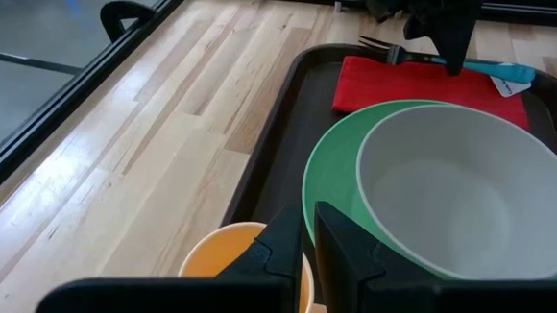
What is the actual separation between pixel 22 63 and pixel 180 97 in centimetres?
239.8

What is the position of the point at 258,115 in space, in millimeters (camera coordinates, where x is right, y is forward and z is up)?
(-26, 415, 54)

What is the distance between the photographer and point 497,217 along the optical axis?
28.2cm

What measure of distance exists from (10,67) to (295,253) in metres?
2.821

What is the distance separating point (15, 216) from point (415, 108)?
1.432ft

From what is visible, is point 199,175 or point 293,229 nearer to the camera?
point 293,229

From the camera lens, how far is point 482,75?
0.414 metres

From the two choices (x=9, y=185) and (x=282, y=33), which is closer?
(x=9, y=185)

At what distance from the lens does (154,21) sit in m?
0.561

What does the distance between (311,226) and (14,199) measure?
0.340 meters

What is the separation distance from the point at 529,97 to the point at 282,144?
13.01 inches

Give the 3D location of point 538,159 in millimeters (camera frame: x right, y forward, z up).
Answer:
(223, 260, -3)

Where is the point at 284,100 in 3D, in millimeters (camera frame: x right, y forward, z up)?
(8, 405, 72)

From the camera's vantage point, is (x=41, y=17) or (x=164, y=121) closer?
(x=164, y=121)

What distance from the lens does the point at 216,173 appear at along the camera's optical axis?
360 millimetres

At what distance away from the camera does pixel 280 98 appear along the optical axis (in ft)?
1.324

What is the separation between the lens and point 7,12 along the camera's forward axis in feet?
8.508

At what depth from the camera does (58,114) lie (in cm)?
42.5

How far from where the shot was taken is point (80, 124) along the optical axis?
42.5 cm

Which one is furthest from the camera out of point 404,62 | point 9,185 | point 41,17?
point 41,17

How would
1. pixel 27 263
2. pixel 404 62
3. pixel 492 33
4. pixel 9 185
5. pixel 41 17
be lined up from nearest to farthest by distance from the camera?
pixel 27 263 < pixel 9 185 < pixel 404 62 < pixel 492 33 < pixel 41 17

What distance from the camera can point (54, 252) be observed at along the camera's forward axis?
1.020 ft

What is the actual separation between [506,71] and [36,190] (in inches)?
23.44
